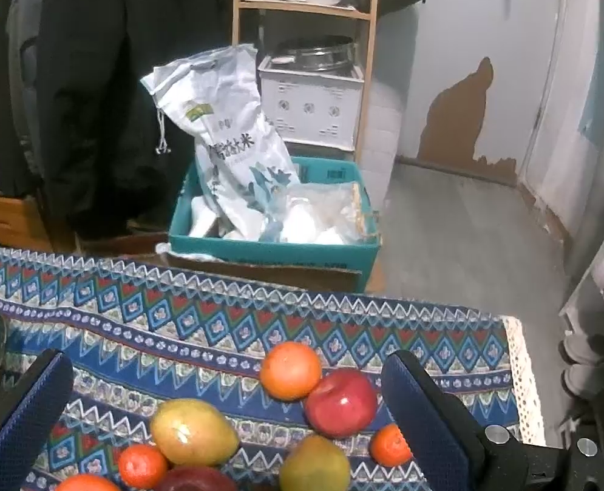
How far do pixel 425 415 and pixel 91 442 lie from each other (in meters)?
0.344

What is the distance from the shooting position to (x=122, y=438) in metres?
0.308

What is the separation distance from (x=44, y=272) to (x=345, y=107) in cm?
64.5

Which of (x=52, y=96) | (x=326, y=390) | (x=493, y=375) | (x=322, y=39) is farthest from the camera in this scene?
(x=322, y=39)

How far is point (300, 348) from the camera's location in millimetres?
377

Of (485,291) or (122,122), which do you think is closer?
(122,122)

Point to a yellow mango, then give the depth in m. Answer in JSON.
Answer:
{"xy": [193, 433], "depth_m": 0.282}

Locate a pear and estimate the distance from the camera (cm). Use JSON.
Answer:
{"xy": [313, 473], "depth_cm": 27.6}

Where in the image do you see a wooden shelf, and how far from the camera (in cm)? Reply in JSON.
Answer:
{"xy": [305, 2], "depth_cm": 68.0}

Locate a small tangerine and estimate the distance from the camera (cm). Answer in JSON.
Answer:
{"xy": [390, 444], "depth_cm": 31.7}

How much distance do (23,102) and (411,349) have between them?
78.0 centimetres

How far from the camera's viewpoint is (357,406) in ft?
1.066

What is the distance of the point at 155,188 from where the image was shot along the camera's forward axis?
720 millimetres

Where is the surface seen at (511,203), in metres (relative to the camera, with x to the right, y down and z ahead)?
(0.991, -0.191, 1.552)

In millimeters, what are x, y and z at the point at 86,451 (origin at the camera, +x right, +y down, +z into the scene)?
(-200, 205, 281)

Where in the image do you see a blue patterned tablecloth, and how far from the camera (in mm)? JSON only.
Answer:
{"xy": [183, 317], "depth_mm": 434}

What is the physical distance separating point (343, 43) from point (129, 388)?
83.3 centimetres

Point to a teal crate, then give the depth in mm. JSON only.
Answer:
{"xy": [275, 233], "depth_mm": 634}

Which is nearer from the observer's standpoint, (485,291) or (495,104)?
(485,291)

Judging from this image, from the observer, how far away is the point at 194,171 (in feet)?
2.372

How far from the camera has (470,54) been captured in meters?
1.338

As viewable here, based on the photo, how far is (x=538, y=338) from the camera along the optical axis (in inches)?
37.61

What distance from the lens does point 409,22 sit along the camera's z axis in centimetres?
91.5
